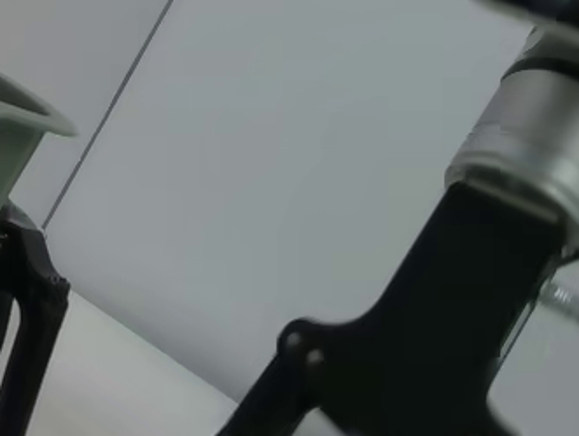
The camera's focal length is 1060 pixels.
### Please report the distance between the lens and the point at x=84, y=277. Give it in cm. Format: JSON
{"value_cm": 95.4}

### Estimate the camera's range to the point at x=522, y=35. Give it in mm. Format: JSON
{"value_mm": 855}

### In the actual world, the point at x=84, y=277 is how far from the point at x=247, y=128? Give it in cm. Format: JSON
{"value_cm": 20.1}

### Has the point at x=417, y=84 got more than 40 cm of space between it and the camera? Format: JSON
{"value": true}

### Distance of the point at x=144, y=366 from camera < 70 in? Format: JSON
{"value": true}

